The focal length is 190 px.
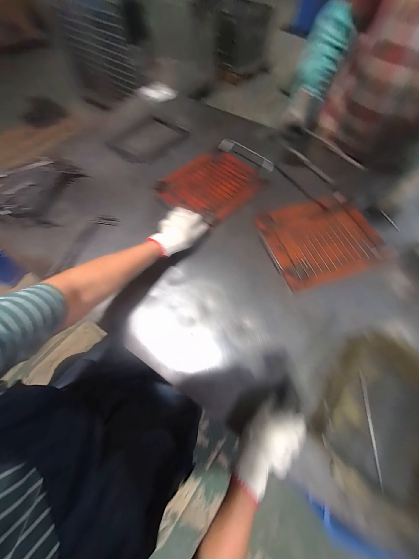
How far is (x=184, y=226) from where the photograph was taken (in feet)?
1.52

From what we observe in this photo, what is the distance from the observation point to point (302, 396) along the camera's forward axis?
37.3 centimetres

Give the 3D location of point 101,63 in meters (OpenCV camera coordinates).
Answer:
(-0.974, -1.947, 1.746)

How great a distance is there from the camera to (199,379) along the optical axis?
0.42 m

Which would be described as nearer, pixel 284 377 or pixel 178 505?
pixel 284 377

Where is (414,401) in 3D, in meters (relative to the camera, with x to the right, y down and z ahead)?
(0.364, 0.217, 0.345)

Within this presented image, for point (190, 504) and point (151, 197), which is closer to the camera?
point (151, 197)

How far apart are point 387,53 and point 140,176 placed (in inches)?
30.11

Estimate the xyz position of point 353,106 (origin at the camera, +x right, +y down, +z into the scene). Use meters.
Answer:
(0.456, -0.545, 0.612)

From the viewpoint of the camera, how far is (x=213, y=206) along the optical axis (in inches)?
23.19

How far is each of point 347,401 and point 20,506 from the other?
1.604 feet

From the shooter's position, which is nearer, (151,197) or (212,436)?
(151,197)

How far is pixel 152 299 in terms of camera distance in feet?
1.55

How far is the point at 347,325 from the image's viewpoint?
1.339 ft

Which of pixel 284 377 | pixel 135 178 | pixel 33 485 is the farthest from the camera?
pixel 135 178

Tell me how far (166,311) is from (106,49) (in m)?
2.38

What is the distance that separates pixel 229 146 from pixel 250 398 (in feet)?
2.52

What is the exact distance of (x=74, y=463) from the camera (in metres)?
0.22

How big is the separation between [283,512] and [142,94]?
194.4cm

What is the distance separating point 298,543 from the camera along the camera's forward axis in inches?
30.15

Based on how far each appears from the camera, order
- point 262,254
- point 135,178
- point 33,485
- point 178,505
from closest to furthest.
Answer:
point 33,485
point 262,254
point 135,178
point 178,505

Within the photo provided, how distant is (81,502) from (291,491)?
1.11m

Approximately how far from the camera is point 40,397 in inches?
15.50
